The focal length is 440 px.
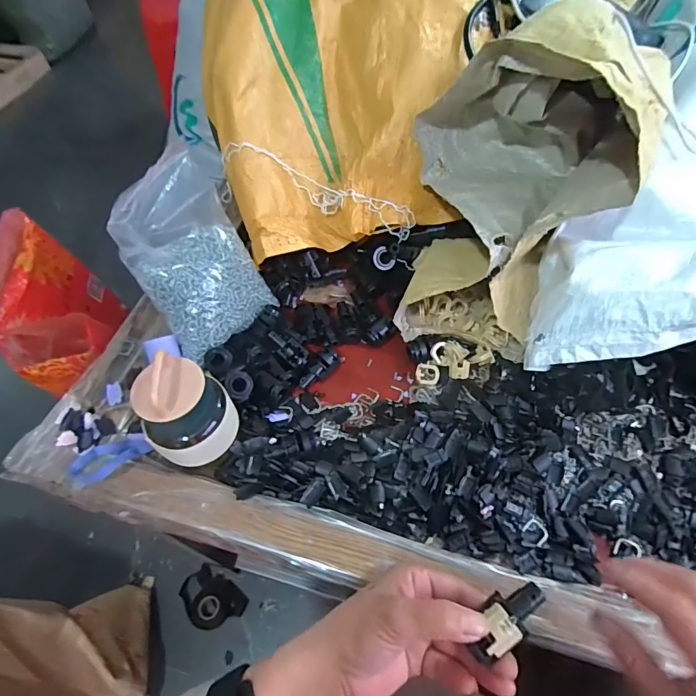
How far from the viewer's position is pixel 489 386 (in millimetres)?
460

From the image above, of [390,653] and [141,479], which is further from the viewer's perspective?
[141,479]

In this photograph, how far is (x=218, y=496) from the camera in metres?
0.402

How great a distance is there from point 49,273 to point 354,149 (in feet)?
1.778

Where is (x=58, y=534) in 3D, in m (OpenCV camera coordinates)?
(-0.703, 0.453, 1.066)

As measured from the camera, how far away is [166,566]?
1.023m

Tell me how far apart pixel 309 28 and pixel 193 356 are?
392 mm

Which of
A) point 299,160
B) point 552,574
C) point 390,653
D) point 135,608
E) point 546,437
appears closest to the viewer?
point 390,653

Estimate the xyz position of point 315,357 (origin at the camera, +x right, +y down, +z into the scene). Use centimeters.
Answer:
(-3.6, 1.0, 48.2)

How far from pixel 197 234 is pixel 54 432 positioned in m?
0.245

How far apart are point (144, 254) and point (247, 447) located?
8.78 inches

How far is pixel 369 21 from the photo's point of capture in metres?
0.489

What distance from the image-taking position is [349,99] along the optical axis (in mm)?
516

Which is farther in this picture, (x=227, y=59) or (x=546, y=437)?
(x=227, y=59)

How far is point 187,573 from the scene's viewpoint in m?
1.001

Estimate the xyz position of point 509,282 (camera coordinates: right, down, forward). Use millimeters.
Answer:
(179, -73, 487)

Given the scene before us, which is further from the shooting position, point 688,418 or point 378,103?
point 378,103

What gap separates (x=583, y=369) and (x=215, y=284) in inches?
15.21

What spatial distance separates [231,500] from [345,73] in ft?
1.574

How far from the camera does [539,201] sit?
1.518 feet

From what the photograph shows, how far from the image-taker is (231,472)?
16.33 inches

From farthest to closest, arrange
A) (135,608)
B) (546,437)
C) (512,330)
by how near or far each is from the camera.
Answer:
(135,608)
(512,330)
(546,437)

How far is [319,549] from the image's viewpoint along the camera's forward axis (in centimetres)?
37.8
